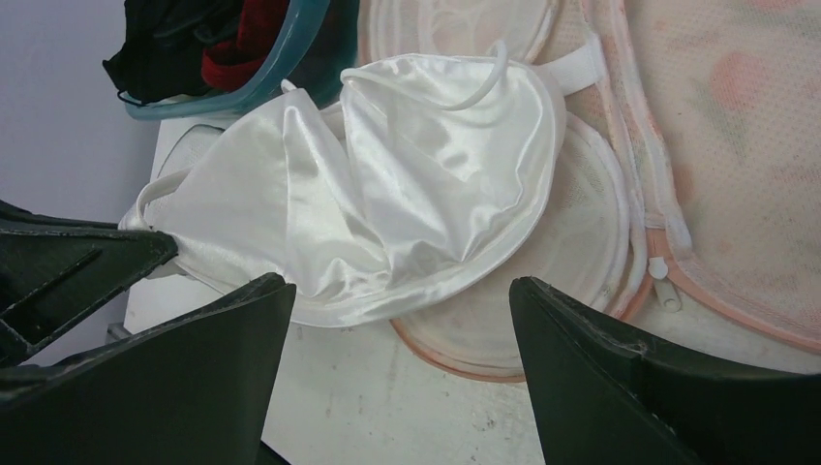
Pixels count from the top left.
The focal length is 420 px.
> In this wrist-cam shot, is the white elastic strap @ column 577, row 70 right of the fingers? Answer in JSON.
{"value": true}
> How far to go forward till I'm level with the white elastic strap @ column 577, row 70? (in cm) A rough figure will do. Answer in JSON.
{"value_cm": 13}
